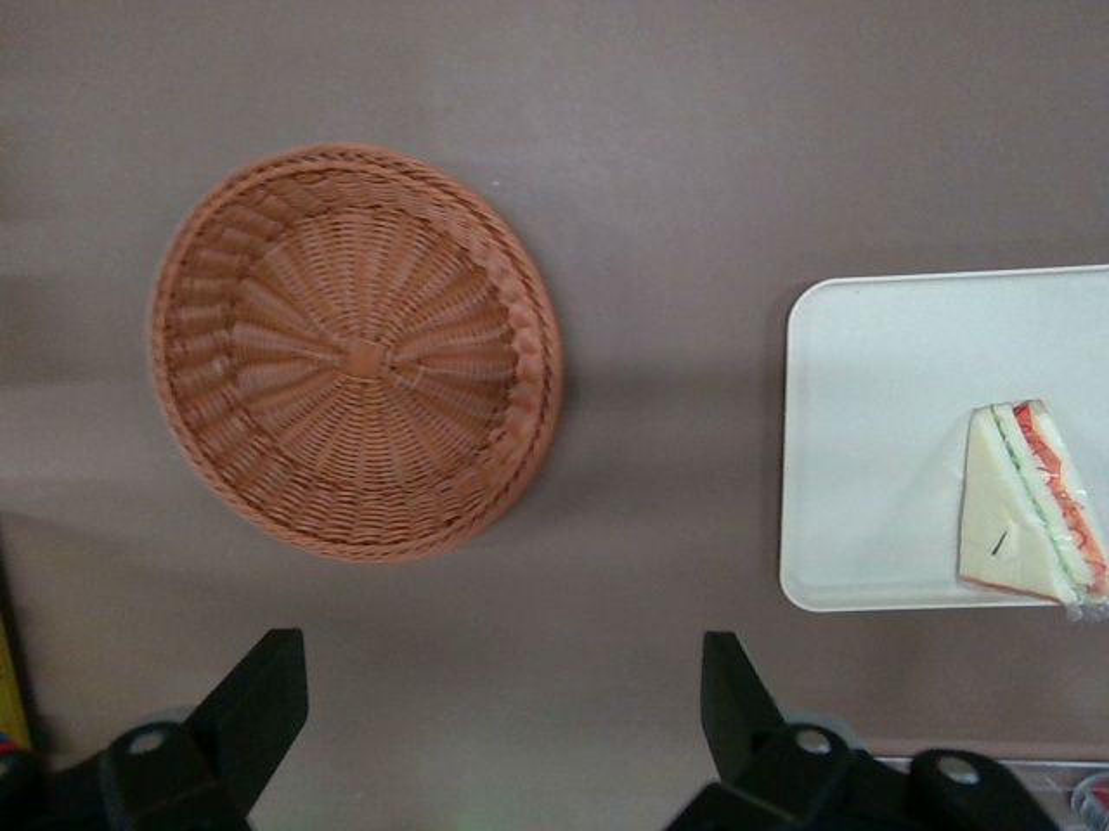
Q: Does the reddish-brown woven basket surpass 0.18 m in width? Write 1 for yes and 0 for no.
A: 1
